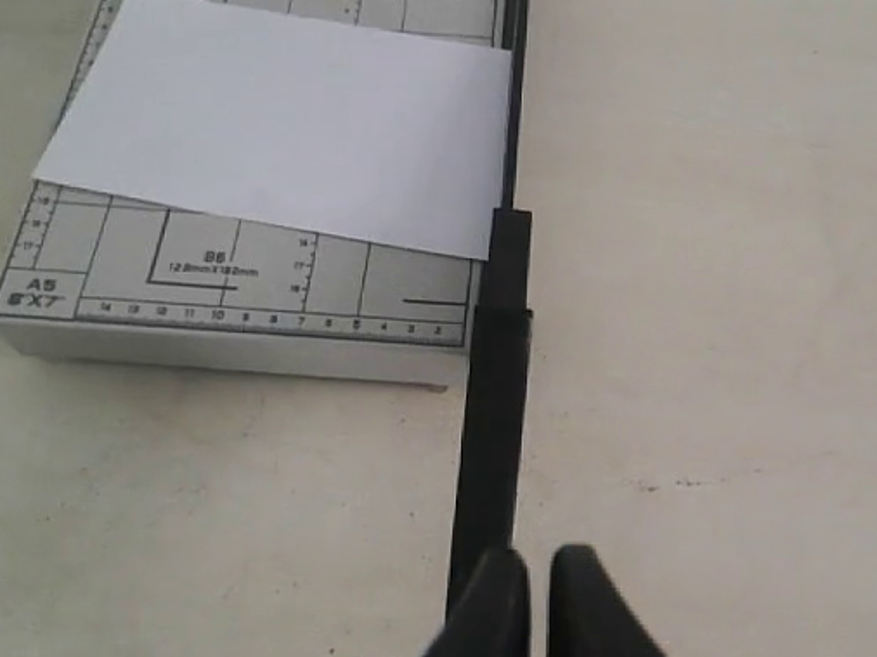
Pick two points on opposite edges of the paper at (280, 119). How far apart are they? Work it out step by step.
Physical size ≈ 17.9 cm
Endpoints: (81, 86), (502, 157)
Size in the image = √((502 - 81)² + (157 - 86)²) = 427 px
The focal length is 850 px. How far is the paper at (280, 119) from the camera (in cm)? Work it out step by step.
Distance = focal length × physical size / size in the image = 850 × 17.9 / 427 = 35.6 cm
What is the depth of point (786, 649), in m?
0.31
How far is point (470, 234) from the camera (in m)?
0.34
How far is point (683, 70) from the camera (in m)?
0.43
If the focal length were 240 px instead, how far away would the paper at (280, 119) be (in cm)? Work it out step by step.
Distance = focal length × physical size / size in the image = 240 × 17.9 / 427 = 10.1 cm
